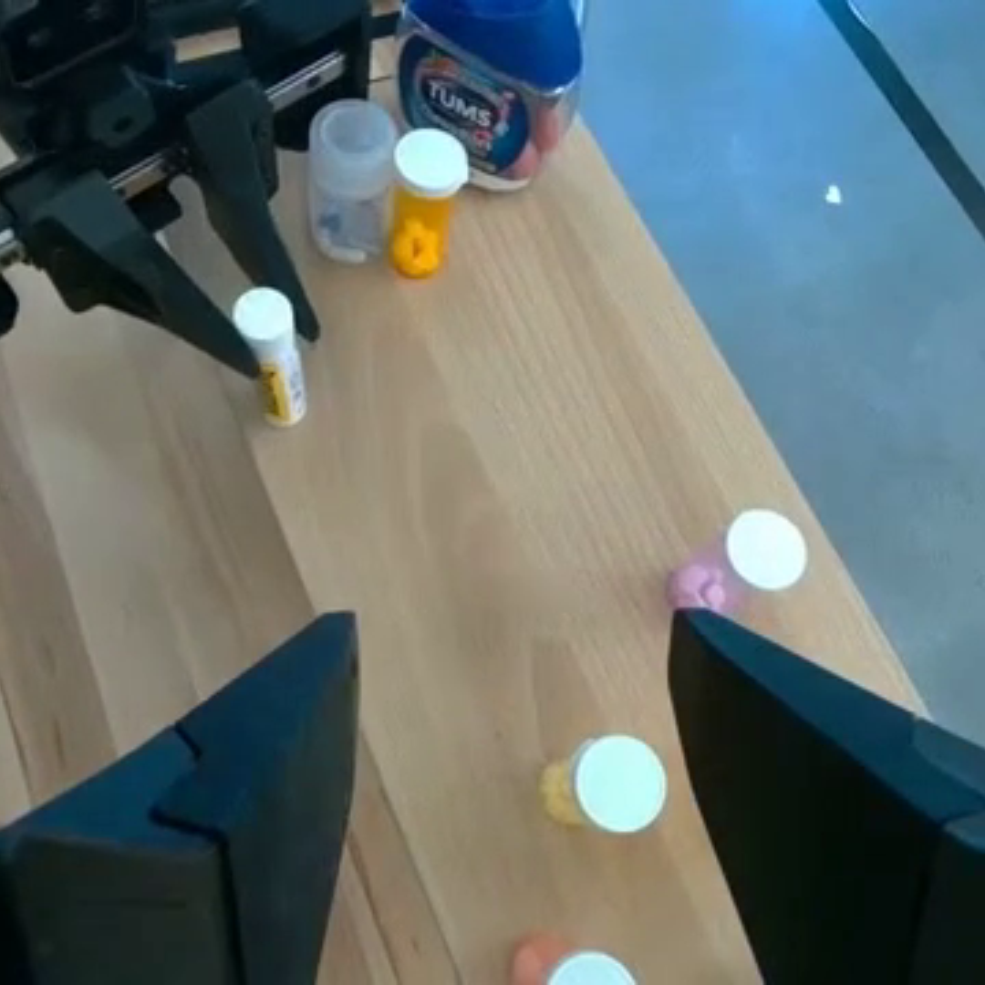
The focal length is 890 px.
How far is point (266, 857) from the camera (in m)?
0.068
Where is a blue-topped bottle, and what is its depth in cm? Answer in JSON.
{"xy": [491, 67], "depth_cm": 32.7}
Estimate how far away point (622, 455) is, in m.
0.356
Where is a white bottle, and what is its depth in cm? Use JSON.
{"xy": [266, 310], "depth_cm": 28.4}
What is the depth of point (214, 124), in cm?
28.8
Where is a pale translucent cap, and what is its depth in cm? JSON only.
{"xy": [764, 543], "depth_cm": 27.9}
